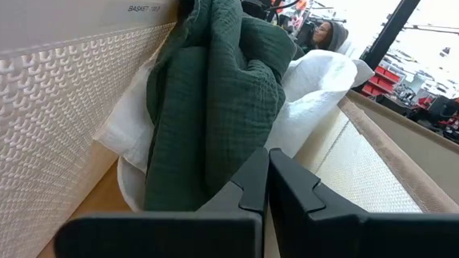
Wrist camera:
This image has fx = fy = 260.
(1) Is the white garment at [128, 134] on the left or right of the gripper as seen in the photo? Tell me briefly.
Solution: The white garment at [128, 134]? left.
(2) how far ahead of the gripper tips is the white garment at [128, 134] along its axis
Measure in meters. Tell me briefly.
Solution: Something like 0.077 m.
